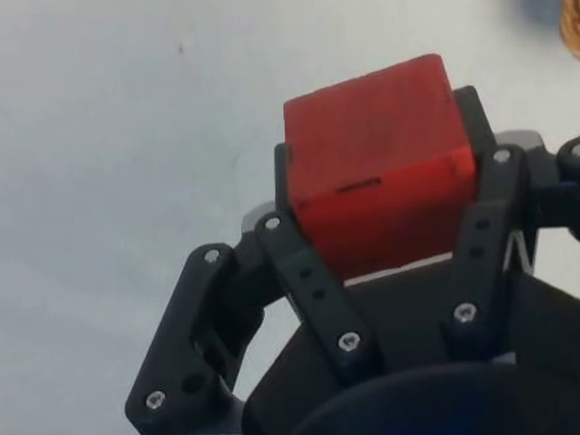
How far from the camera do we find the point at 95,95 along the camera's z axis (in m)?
0.482

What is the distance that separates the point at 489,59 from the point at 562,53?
4.2 centimetres

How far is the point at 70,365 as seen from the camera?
64.2cm

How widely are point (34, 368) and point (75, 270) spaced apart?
0.120m

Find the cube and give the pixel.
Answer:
(380, 161)

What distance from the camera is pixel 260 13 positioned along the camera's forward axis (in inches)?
17.81

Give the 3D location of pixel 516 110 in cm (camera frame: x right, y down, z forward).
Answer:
(13.9, -6.6, 50.0)

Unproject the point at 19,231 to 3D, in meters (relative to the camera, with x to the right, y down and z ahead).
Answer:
(-0.185, 0.010, 0.548)

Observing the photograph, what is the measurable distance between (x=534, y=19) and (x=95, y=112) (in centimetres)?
26.1

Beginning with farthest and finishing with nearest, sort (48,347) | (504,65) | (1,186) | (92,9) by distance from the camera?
(48,347), (1,186), (504,65), (92,9)

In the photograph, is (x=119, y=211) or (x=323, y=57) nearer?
(x=323, y=57)

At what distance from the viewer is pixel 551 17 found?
1.515ft

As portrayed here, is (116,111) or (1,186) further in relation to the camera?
(1,186)

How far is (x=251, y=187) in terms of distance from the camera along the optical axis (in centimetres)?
53.2

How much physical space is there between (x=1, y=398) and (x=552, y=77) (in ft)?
1.626

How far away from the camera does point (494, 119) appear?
19.83 inches

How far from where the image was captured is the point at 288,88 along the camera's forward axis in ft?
1.589

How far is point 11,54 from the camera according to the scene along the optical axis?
463 millimetres
